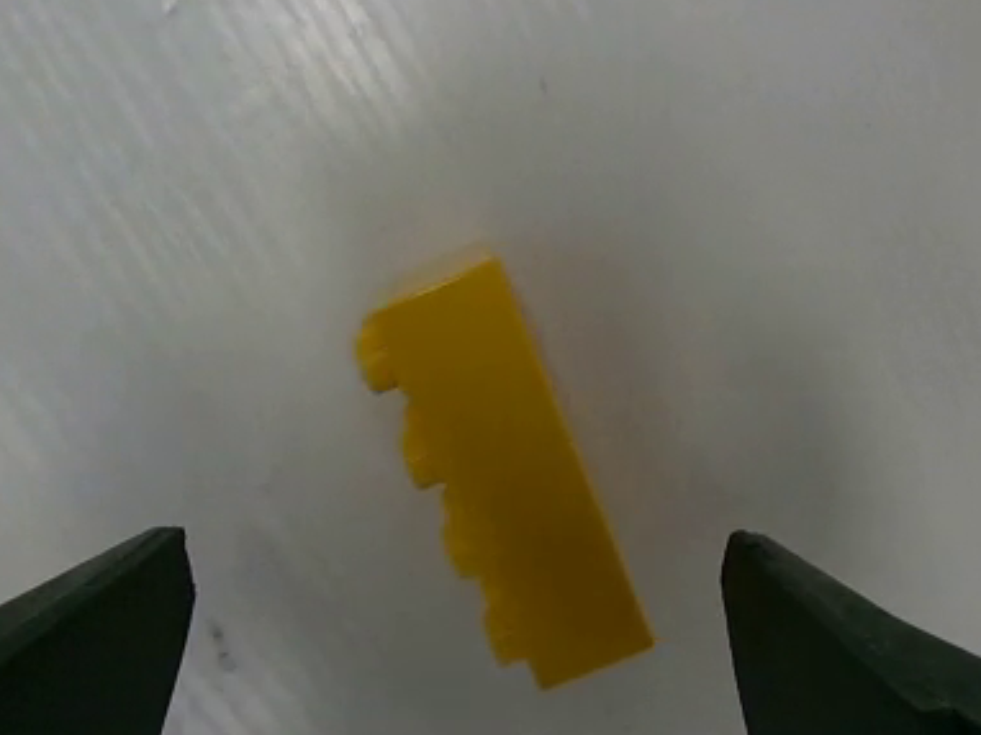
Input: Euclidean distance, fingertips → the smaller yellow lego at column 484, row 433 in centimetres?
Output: 1.9
